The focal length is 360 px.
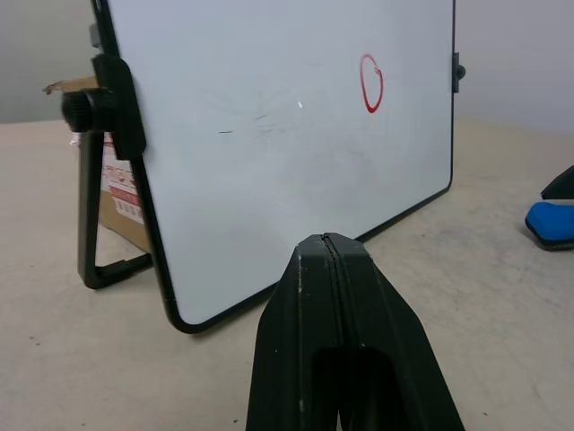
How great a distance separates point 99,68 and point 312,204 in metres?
0.12

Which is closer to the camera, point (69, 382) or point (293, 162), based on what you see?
point (69, 382)

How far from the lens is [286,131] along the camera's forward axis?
0.18 m

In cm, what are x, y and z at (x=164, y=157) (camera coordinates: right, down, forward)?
(-4.9, -2.4, 14.2)

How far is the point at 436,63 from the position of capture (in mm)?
280

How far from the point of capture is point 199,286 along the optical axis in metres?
0.16

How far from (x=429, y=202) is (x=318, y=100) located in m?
0.17

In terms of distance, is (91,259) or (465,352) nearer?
(465,352)

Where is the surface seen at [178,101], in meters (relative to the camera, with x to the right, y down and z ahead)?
(-0.044, -0.047, 0.143)

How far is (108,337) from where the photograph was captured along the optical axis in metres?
0.17

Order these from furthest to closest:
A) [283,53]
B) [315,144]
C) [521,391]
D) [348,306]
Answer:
[315,144] > [283,53] > [521,391] > [348,306]

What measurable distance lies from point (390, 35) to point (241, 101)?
0.436 ft

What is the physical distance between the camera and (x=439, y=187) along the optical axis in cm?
31.6

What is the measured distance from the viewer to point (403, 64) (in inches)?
9.74

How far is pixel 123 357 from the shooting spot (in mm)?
162

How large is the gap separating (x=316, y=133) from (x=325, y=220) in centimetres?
5.1

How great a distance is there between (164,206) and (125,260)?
0.10 m

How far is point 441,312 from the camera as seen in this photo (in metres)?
0.18

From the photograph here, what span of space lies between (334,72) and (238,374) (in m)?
0.17

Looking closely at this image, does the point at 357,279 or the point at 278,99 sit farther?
the point at 278,99

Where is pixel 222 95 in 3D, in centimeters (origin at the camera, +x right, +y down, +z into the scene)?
(-2.8, -5.3, 15.5)

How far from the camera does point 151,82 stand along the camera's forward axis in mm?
135

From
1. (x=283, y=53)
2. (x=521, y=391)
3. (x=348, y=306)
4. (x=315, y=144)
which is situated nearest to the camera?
(x=348, y=306)
